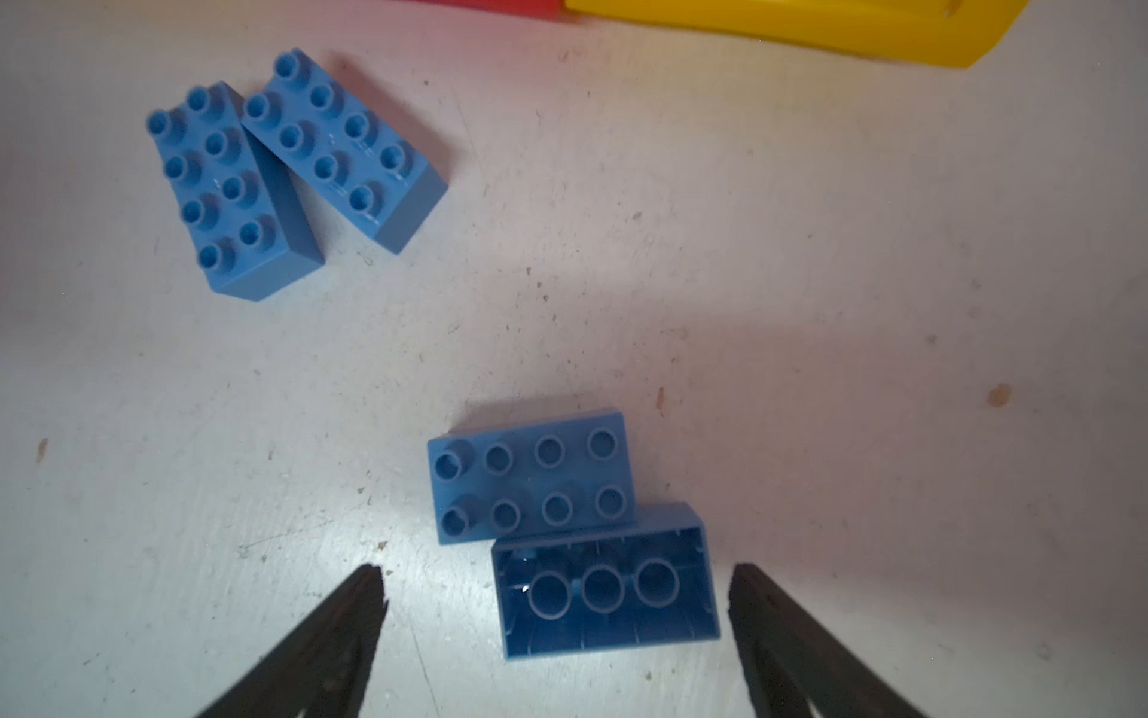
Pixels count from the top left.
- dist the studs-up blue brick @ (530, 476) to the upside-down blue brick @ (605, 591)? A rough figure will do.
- Around 4cm.
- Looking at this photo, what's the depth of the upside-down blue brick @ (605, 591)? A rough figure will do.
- Around 12cm.
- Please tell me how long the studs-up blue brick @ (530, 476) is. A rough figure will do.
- Around 6cm.
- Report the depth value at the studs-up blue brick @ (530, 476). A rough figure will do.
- Around 13cm.
